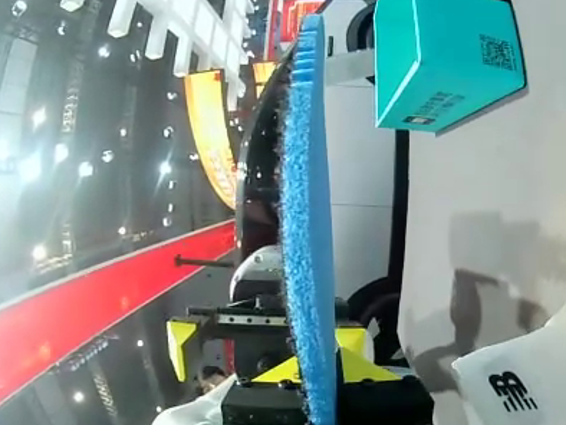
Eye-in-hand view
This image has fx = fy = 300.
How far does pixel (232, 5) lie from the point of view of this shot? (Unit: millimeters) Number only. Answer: 6050
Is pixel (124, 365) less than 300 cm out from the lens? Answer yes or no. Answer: no
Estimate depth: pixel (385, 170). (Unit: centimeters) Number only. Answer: 252.8
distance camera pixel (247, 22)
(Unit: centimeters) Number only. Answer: 607.0
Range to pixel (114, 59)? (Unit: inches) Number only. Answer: 173.8
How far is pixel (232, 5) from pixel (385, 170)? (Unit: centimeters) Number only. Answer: 623.6
